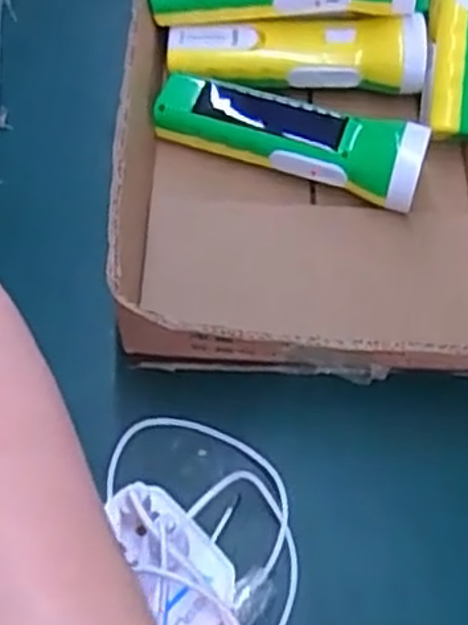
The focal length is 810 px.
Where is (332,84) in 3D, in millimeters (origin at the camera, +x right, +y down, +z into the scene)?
(65, -150, 514)

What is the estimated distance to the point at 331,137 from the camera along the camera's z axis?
1.588 feet

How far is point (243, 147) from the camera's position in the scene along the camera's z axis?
479 millimetres

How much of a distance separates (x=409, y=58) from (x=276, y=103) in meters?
0.096

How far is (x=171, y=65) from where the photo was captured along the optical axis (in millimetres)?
505

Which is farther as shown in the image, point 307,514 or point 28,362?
point 307,514

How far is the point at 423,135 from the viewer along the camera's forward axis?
45.9 centimetres

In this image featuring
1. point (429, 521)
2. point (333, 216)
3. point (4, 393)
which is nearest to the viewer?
point (4, 393)

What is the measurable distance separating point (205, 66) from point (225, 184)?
0.080m

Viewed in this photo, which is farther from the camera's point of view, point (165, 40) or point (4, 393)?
point (165, 40)

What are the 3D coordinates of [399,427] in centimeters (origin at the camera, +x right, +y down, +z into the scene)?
(9.2, 6.2, 45.8)

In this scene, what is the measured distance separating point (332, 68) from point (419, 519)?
27.5 centimetres

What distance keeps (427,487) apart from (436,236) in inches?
5.80

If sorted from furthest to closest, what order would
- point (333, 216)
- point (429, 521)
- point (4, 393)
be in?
point (333, 216) → point (429, 521) → point (4, 393)

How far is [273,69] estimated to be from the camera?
510 mm

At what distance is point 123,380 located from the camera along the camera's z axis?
442 mm

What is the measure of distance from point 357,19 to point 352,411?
24.5cm

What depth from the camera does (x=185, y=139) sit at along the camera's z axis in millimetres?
501

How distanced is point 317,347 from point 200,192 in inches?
6.19

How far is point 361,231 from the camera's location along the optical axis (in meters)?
0.492

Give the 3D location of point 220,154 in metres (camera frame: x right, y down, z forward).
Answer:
(-0.009, -0.098, 0.494)

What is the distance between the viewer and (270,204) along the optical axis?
1.571ft
